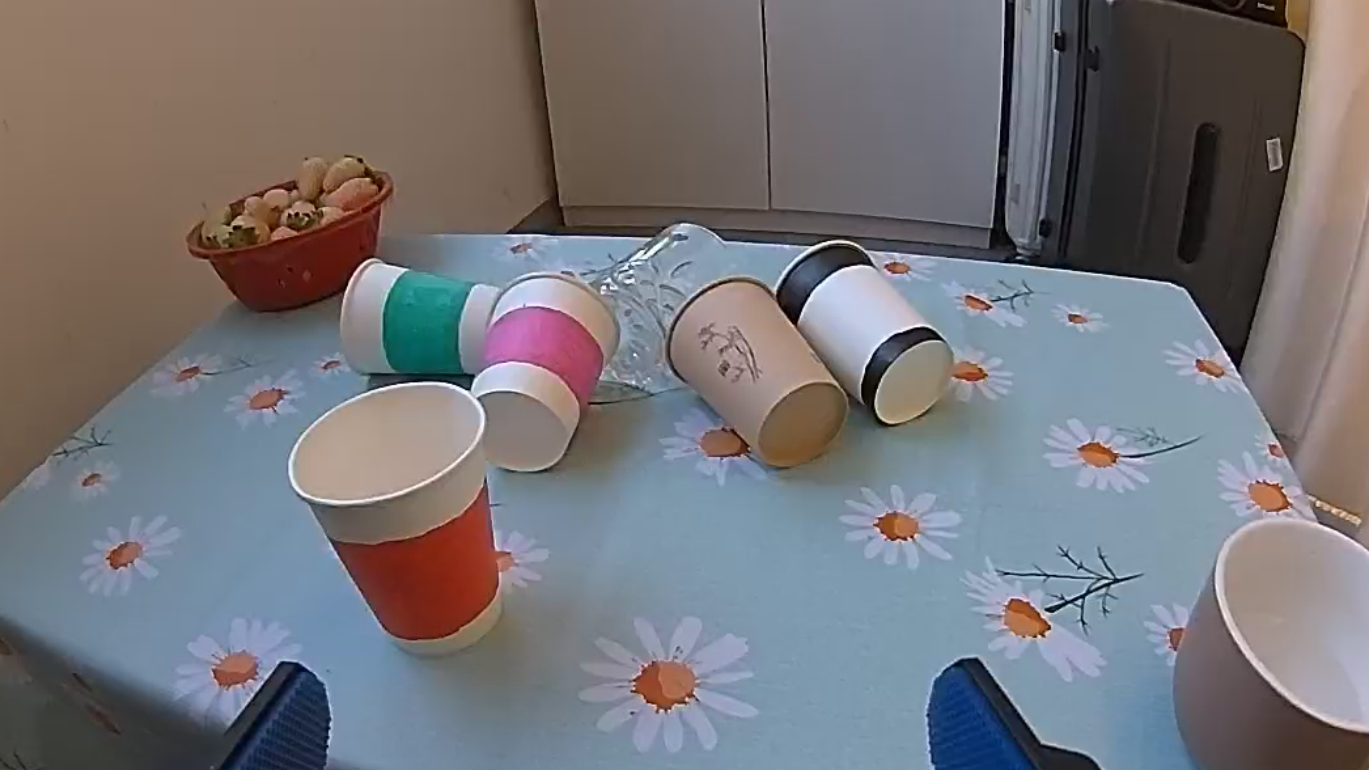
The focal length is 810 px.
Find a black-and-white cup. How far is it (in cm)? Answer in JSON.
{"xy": [869, 333], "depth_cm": 39.8}
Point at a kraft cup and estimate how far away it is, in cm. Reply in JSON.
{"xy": [758, 372], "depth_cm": 37.8}
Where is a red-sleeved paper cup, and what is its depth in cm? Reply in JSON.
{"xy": [405, 523], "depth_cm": 26.8}
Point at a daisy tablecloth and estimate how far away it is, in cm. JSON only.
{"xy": [764, 768], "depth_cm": 26.2}
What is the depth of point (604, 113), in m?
1.718
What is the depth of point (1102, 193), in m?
1.041
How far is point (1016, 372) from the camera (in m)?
0.447
